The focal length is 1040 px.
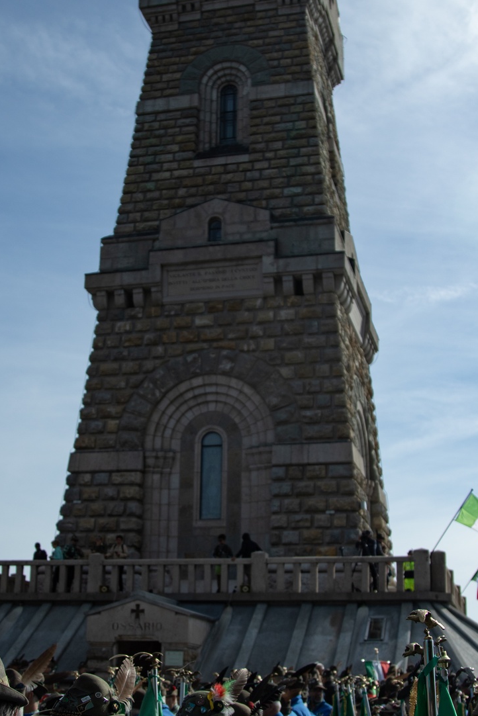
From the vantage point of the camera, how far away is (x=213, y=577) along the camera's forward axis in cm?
1999

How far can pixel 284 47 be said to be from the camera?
2673 cm

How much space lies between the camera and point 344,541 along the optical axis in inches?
848

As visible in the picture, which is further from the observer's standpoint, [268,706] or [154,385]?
[154,385]

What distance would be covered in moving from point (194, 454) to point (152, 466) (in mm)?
978

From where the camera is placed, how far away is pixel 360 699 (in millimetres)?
11587

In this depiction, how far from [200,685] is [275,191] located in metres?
16.2

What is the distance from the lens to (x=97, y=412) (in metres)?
24.1

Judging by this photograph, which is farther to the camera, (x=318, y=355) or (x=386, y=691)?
(x=318, y=355)

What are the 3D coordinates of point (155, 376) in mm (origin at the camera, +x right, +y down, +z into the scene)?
(-1917, 436, 23956)

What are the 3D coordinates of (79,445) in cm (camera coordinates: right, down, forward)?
(-368, 202, 2382)

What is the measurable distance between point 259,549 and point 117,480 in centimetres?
405

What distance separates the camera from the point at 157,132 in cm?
2678

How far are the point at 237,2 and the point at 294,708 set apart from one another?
68.7ft

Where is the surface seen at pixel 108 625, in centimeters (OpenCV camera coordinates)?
(-221, 455, 1751)

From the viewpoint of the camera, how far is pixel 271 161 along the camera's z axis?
2558 cm

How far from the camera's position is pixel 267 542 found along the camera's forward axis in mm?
22213

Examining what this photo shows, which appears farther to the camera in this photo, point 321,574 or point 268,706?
point 321,574

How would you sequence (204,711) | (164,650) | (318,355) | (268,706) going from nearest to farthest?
(204,711)
(268,706)
(164,650)
(318,355)

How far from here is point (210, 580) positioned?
19628mm

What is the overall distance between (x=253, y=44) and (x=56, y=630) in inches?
624

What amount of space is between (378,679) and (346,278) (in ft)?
37.1

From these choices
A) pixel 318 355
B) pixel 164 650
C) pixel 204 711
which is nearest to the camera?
pixel 204 711
